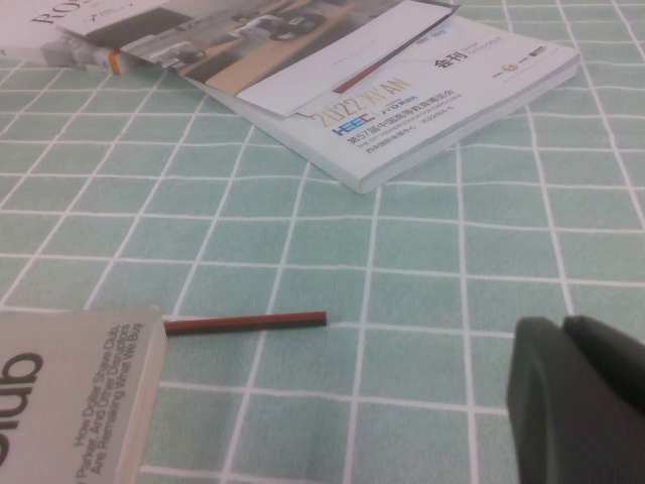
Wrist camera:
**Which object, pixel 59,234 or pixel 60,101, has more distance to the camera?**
Pixel 60,101

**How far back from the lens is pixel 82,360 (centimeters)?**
26.0 centimeters

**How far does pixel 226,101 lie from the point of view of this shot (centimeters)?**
45.6 centimeters

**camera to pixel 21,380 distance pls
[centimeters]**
25.5 centimeters

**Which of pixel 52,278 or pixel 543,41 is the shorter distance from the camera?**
Pixel 52,278

